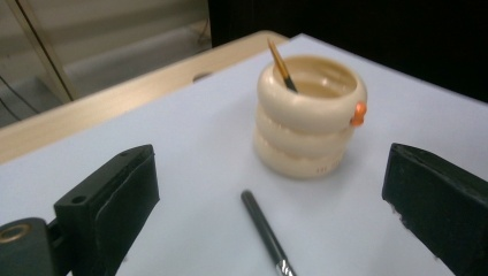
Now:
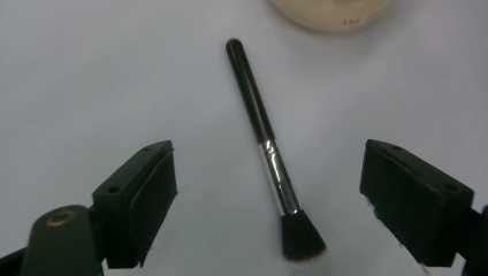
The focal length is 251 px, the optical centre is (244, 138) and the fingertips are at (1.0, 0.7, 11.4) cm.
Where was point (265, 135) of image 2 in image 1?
[279, 256]
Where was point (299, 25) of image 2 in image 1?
[288, 176]
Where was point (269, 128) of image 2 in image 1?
[282, 250]
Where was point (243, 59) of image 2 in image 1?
[255, 205]
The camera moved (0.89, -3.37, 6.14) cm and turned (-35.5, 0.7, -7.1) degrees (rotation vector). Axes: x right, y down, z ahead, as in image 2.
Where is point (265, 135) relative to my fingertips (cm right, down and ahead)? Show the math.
Match in image 1: (279, 256)
Lens distortion: small
With the camera's turn undone = (279, 256) rotated by (35.5, -0.7, 7.1) degrees = (269, 96)
Parallax in y = 96 - 135 = -39 px
Pixels from centre = 96 - 138 = -42 px
Depth = (focal length * move down - pixels from centre * move ahead) / parallax = (251 * (-3.37) - (-42) * 6.14) / (-39) = (-845.87 - (-257.88)) / (-39) = -587.99 / (-39) = 15.1 cm
Right of the camera = (x - centre x) * depth / focal length = (265 - 244) * 15.1 / 251 = 1.3 cm
Down from the camera = (y - centre y) * depth / focal length = (135 - 138) * 15.1 / 251 = -0.2 cm
Offset = (right, down, depth) - fingertips = (1.3, -0.2, 15.1) - (1.0, 0.7, 11.4) = (0.3, -0.9, 3.7) cm
Would closing now pinch that exact spot? no
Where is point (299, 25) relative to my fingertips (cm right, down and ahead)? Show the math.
Match in image 1: (288, 176)
Lens distortion: small
With the camera's turn undone = (288, 176) rotated by (35.5, -0.7, 7.1) degrees = (294, 17)
Parallax in y = 17 - 25 = -8 px, too small to triangulate
Depth by eye: about 18.3 cm
Right of the camera = (x - centre x) * depth / focal length = (299 - 244) * 18.3 / 251 = 4.0 cm
Down from the camera = (y - centre y) * depth / focal length = (25 - 138) * 18.3 / 251 = -8.2 cm
Offset = (right, down, depth) - fingertips = (4.0, -8.2, 18.3) - (1.0, 0.7, 11.4) = (3.0, -8.9, 6.9) cm
Would closing now pinch that exact spot? no
